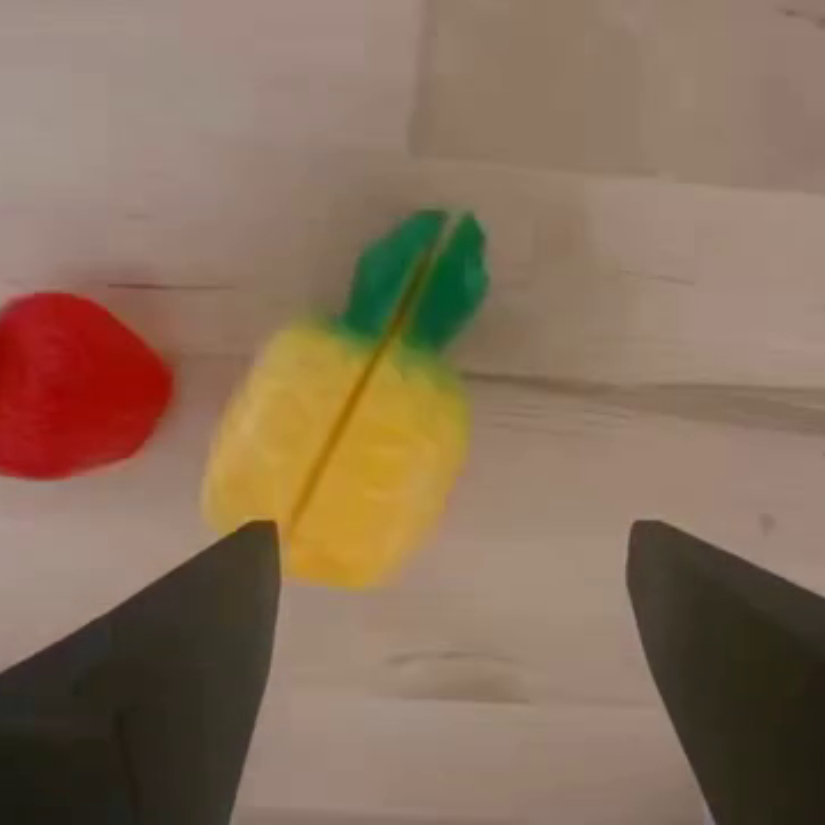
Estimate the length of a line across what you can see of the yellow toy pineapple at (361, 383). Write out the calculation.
Real size ≈ 4.2 cm
Opposite edges: (278, 334), (464, 444)
Apparent size = √((464 - 278)² + (444 - 334)²) = 216 px
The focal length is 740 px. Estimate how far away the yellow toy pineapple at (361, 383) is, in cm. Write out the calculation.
Depth = focal length × real size / apparent size = 740 × 4.2 / 216 = 14.4 cm
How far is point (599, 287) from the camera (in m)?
0.171
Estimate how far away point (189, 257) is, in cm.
16.6
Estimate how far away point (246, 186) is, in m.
0.162
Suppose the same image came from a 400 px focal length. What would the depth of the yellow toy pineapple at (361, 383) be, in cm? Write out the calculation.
Depth = focal length × real size / apparent size = 400 × 4.2 / 216 = 7.8 cm
